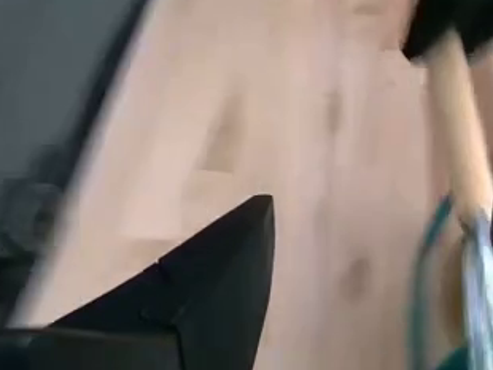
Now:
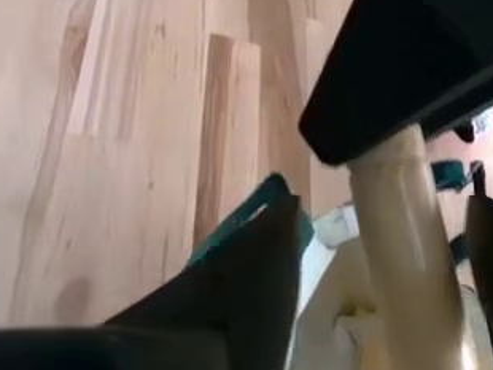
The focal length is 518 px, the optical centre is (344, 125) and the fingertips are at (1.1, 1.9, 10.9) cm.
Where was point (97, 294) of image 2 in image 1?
[372, 268]
